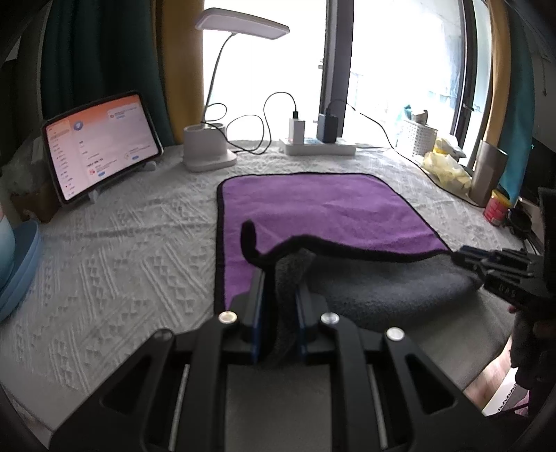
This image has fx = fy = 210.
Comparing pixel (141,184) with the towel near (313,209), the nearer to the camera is the towel near (313,209).
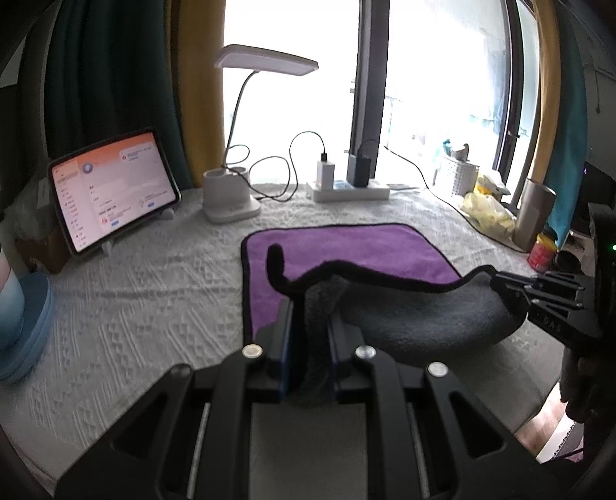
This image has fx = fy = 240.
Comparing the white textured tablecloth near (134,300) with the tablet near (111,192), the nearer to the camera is the white textured tablecloth.
